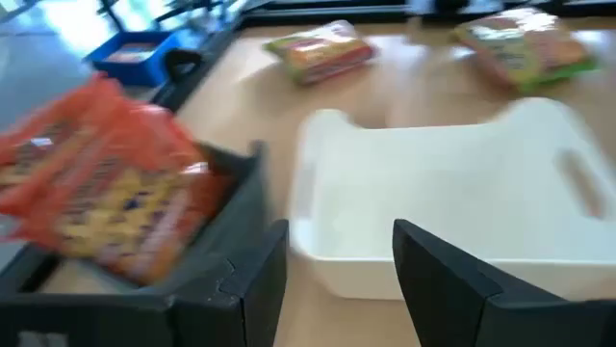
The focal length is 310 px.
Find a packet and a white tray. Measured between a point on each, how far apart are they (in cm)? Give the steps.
Packet: at (323, 51), depth ≈ 42.4 cm
White tray: at (472, 179), depth ≈ 28.7 cm
Difference across the image ≈ 21.8 cm
Depth difference = 42.4 - 28.7 = 13.7 cm
Distance = √(difference across the image² + depth difference²) = √(21.8² + 13.7²) = 25.7 cm
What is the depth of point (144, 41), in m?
2.40
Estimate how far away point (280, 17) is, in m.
0.57
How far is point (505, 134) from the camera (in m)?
0.26
